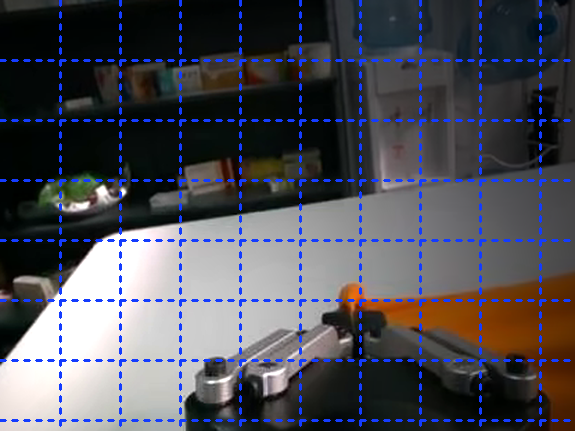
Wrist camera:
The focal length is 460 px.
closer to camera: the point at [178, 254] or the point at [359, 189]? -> the point at [178, 254]
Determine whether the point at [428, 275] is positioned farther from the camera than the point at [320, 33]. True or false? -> false
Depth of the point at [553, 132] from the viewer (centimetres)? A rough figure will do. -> 173 cm
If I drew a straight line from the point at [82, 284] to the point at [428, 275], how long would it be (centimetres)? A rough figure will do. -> 35 cm
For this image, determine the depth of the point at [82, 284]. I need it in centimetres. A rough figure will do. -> 49 cm
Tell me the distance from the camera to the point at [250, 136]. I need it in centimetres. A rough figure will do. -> 185 cm
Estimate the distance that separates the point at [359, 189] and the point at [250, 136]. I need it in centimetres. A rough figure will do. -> 49 cm
